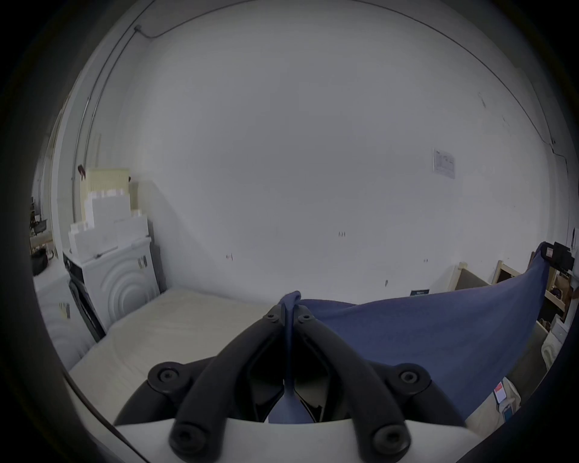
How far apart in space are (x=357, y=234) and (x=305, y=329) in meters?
0.88

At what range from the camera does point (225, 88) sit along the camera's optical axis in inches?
30.34

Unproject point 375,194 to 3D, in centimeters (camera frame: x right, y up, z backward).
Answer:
(45.7, 20.1, -82.7)

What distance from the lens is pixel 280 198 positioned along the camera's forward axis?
888mm

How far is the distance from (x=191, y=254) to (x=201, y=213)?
304 millimetres

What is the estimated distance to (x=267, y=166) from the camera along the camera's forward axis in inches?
33.84

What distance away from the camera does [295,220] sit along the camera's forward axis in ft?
2.97

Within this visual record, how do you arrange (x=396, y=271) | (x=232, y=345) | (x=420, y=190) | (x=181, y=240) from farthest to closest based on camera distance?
1. (x=181, y=240)
2. (x=396, y=271)
3. (x=420, y=190)
4. (x=232, y=345)

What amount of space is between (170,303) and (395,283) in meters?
1.38

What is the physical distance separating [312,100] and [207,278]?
4.178ft

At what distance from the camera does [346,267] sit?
0.93 m

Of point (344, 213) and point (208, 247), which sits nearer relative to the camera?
point (344, 213)

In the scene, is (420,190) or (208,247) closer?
(420,190)

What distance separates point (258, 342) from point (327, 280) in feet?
3.11

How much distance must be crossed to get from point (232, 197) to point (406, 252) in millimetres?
1077

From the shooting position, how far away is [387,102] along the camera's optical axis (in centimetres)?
69.2

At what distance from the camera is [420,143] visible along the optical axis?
0.72 metres

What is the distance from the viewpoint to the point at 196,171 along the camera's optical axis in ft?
2.97

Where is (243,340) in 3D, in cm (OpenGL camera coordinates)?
(-2.2, -5.0, -6.7)

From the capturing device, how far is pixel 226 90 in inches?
30.50

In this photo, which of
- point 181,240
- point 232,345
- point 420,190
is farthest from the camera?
point 181,240

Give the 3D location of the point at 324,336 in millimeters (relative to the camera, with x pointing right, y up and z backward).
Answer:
(17, -50, -71)

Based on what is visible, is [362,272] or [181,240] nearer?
[362,272]
